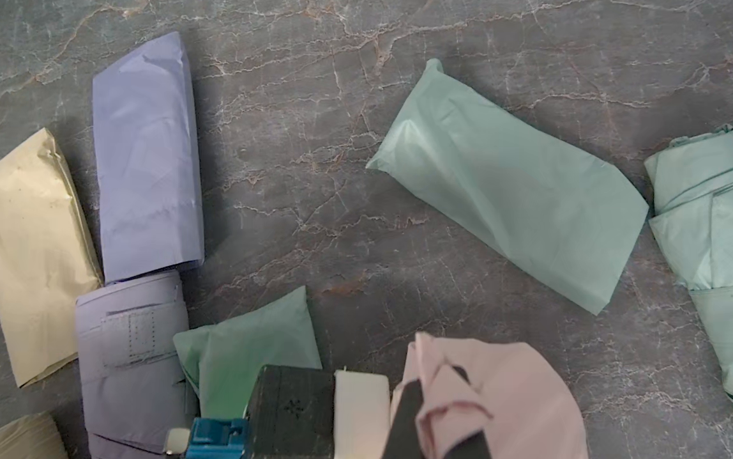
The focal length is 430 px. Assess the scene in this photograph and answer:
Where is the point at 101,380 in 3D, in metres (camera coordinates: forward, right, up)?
(0.322, -0.169, -0.088)

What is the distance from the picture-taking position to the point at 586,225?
251 mm

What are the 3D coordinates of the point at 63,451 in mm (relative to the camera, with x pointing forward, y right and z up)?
(356, -208, -141)

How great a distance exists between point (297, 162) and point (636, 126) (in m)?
0.250

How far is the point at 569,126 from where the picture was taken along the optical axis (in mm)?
282

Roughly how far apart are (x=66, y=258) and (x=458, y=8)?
1.153 feet

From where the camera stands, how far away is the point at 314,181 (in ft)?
1.095

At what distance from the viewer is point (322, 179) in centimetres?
33.2

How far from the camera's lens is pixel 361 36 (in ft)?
1.100

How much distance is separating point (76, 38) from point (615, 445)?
528 mm

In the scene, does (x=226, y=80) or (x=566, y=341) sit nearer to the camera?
(x=566, y=341)

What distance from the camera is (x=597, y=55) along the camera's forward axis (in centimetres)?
28.0

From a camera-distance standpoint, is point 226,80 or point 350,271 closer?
point 350,271

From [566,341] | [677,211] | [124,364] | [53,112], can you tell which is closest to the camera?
[677,211]

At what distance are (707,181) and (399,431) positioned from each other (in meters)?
0.234

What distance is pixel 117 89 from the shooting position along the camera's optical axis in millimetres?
352

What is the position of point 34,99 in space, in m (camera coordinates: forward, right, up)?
(0.421, -0.294, 0.112)

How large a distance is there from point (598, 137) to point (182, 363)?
0.316 meters

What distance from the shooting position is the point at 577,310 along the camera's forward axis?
0.272 meters

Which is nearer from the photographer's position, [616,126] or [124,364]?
[616,126]

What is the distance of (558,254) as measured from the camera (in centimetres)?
25.6

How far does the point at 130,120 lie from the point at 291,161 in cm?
12.3

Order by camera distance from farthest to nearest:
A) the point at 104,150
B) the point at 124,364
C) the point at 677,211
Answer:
the point at 104,150
the point at 124,364
the point at 677,211
